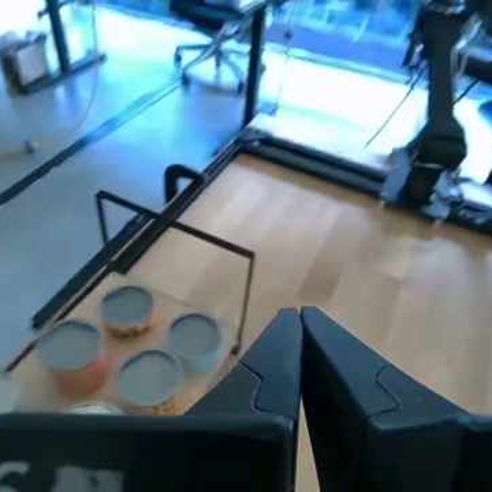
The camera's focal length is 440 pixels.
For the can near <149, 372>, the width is six centimetres.
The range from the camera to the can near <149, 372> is forty-four centimetres.
